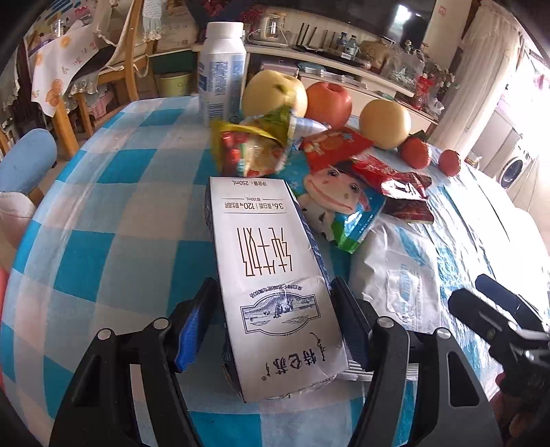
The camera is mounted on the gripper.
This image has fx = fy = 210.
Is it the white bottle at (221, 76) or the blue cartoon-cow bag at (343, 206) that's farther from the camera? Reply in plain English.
The more distant is the white bottle.
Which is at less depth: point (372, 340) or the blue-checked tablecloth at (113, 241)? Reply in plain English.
That's point (372, 340).
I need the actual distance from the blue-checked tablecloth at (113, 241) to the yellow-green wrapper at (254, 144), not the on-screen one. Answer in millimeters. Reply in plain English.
approx 127 mm
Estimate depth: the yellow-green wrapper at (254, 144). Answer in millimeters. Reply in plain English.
I'd say 129 mm.
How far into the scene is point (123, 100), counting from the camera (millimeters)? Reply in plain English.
Roughly 1124 mm.
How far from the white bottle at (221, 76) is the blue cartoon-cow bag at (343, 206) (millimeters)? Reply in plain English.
Straight line: 187 mm.
